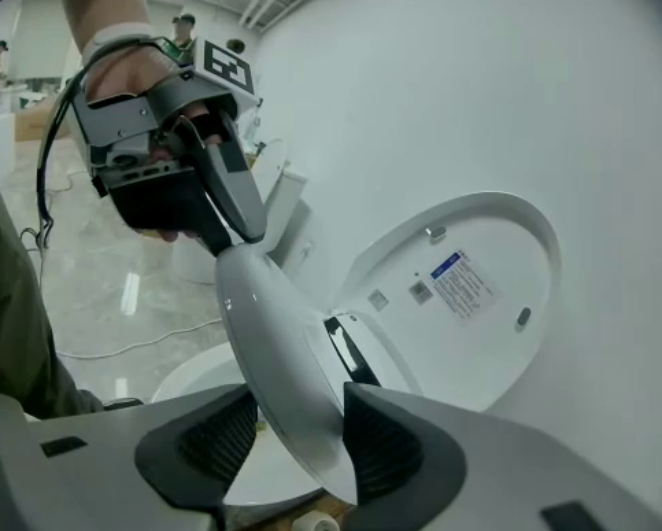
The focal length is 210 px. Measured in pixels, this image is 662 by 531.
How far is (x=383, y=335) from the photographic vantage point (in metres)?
0.523

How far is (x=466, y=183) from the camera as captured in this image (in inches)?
20.45

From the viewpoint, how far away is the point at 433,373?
0.423m

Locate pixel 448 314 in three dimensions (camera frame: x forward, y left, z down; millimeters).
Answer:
(443, -269, 107)

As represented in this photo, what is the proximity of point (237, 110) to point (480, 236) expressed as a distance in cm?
51.9

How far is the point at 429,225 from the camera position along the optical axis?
504mm

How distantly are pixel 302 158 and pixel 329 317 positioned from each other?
982mm

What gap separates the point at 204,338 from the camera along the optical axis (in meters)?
0.812

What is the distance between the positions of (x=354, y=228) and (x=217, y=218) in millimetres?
708

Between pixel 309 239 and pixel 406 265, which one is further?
pixel 309 239

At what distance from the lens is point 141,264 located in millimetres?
860

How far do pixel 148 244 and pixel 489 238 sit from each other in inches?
60.78

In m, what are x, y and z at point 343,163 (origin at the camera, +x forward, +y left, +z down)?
(0.892, -0.063, -0.451)

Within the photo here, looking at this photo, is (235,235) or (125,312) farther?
(125,312)

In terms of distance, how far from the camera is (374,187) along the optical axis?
75.6cm

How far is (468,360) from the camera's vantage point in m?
0.388

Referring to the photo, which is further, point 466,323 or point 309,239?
point 309,239
